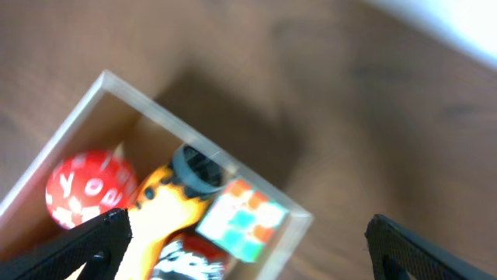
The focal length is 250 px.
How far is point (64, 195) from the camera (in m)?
0.177
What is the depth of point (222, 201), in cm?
22.5
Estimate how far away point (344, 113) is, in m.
0.302
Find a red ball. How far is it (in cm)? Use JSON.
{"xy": [92, 183], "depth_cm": 18.1}
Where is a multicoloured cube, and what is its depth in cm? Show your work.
Pixel: (241, 222)
Edge pixels: (223, 248), (260, 193)
Size in the image = sqrt((260 - 223)^2 + (248 - 193)^2) = 66 px
Actual size: about 5.8 cm
Distance from the camera = focal length * actual size / size in the image = 250 * 5.8 / 66 = 22.0 cm
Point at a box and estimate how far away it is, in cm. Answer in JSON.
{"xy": [116, 119], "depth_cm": 23.7}
